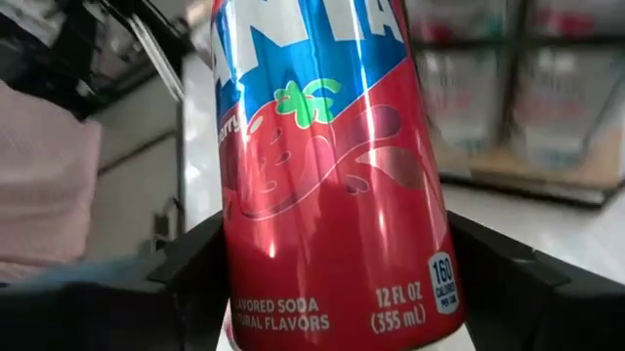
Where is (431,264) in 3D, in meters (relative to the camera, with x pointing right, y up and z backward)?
(0.028, -0.021, -0.073)

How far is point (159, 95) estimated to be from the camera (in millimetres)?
610

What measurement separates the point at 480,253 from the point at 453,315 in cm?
1.6

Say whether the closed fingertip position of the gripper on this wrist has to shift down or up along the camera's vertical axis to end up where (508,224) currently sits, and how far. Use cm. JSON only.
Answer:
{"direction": "down", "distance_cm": 2.6}

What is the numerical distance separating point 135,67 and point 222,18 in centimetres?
70.5

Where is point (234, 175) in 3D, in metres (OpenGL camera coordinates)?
(-0.020, -0.001, -0.083)

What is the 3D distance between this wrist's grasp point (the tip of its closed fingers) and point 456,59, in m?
0.120

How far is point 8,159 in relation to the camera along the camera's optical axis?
4.873 ft

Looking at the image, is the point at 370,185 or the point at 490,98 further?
the point at 490,98

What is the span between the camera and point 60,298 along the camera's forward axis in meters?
0.037

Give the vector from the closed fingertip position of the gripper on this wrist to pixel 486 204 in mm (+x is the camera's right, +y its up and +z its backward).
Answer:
(146, -10, -174)

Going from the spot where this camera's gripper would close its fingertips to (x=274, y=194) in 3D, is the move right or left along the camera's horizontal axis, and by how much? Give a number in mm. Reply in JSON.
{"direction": "left", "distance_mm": 20}

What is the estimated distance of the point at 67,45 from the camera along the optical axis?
2.446 m

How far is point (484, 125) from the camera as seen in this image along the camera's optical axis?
216 millimetres

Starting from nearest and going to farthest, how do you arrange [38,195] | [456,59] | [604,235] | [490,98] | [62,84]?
[456,59]
[490,98]
[604,235]
[62,84]
[38,195]

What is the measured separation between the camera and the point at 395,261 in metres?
0.071

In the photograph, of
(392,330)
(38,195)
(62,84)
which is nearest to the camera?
(392,330)

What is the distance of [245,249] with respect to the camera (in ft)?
0.254

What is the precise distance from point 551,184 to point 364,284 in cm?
23.6

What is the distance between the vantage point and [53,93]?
24.06 inches

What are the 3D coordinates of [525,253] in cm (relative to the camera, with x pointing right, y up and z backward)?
(4.8, -1.8, -7.0)

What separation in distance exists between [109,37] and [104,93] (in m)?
2.709

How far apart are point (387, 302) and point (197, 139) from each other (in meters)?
0.478

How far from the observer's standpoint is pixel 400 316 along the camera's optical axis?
2.71 inches

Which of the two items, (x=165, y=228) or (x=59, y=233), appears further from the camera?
(x=59, y=233)

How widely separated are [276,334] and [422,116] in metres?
0.066

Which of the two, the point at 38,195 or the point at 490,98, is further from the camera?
the point at 38,195
